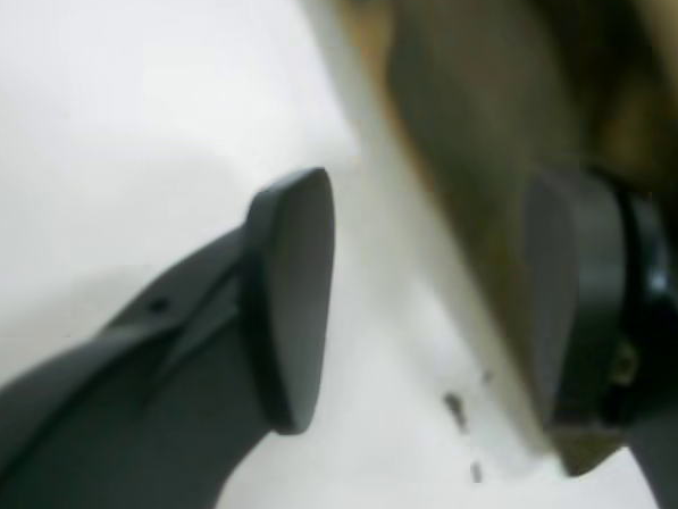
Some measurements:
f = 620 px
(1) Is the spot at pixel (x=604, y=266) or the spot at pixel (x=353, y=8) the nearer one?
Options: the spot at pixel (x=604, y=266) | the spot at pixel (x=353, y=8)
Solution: the spot at pixel (x=604, y=266)
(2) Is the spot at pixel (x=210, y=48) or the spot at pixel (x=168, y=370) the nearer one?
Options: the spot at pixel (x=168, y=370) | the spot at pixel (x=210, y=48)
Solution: the spot at pixel (x=168, y=370)
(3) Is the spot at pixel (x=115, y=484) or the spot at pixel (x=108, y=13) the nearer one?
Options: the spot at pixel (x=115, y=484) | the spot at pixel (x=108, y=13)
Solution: the spot at pixel (x=115, y=484)
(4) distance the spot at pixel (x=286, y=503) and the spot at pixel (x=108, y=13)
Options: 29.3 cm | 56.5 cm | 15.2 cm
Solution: 15.2 cm
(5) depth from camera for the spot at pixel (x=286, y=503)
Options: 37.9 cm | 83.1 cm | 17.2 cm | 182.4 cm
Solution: 17.2 cm
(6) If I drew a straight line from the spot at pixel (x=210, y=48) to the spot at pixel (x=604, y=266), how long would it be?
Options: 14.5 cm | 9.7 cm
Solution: 14.5 cm
